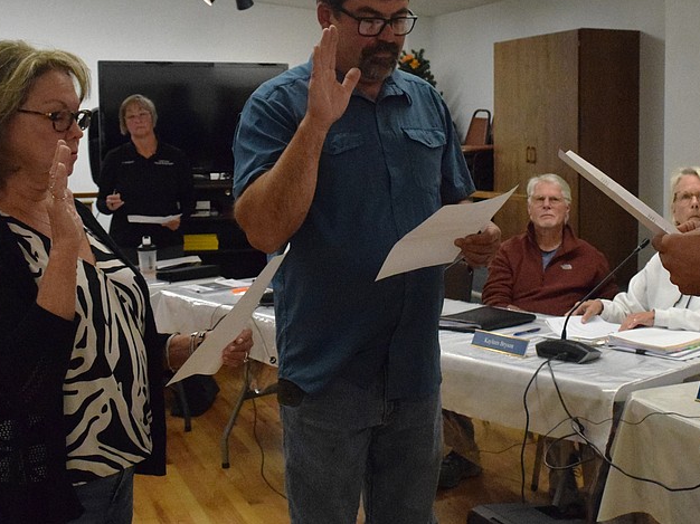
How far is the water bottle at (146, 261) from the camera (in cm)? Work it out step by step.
Edges: (146, 235), (148, 281)
Physical size ≈ 23.4 cm
Apparent size = sqrt((148 - 146)^2 + (281 - 235)^2) = 46 px
Focal length ≈ 840 px
Depth = focal length * physical size / apparent size = 840 * 23.4 / 46 = 427.3 cm
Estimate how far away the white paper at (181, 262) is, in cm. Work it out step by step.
Edges: (155, 266), (201, 259)
Physical size ≈ 24.7 cm
Apparent size = sqrt((201 - 155)^2 + (266 - 259)^2) = 47 px
Depth = focal length * physical size / apparent size = 840 * 24.7 / 47 = 441.4 cm
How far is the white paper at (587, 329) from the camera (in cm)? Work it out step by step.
Edges: (547, 327), (619, 330)
Physical size ≈ 25.6 cm
Apparent size = sqrt((619 - 547)^2 + (330 - 327)^2) = 72 px
Depth = focal length * physical size / apparent size = 840 * 25.6 / 72 = 298.7 cm
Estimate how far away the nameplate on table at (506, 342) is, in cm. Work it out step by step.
Edges: (473, 336), (529, 348)
Physical size ≈ 18.4 cm
Apparent size = sqrt((529 - 473)^2 + (348 - 336)^2) = 57 px
Depth = focal length * physical size / apparent size = 840 * 18.4 / 57 = 271.2 cm
